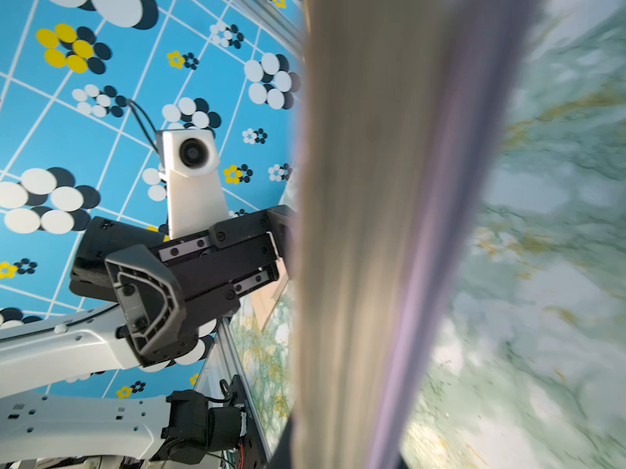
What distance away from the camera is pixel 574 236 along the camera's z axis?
0.20m

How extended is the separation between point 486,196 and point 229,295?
27.0 cm

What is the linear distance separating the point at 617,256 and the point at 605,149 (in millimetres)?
86

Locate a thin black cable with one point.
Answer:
(141,123)

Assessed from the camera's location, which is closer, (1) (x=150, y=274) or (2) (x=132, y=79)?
(1) (x=150, y=274)

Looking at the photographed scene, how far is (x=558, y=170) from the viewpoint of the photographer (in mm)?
223

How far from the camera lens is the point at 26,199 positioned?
545 millimetres

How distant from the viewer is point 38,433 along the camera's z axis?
0.33 meters

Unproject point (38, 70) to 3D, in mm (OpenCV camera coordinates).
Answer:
(-500, -280, 506)

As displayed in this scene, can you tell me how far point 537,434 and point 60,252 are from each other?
2.672ft

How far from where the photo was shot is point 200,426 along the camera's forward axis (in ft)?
1.47

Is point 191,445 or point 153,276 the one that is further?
point 191,445

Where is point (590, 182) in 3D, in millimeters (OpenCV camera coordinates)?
(229, -40, 202)

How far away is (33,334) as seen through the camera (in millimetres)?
276

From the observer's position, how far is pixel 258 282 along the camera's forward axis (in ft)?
0.80

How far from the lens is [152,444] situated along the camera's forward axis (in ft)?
1.30

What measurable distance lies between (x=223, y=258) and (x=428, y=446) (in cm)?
23.8

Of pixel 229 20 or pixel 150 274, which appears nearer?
pixel 150 274
